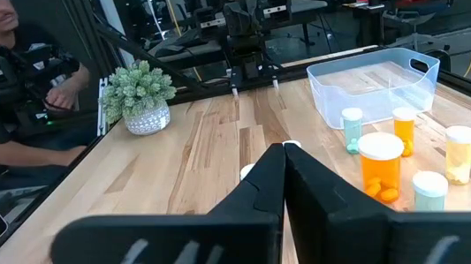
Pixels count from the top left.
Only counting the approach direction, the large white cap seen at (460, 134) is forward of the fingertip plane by 169 mm.
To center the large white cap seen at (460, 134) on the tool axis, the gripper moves 196 mm right and 77 mm down.
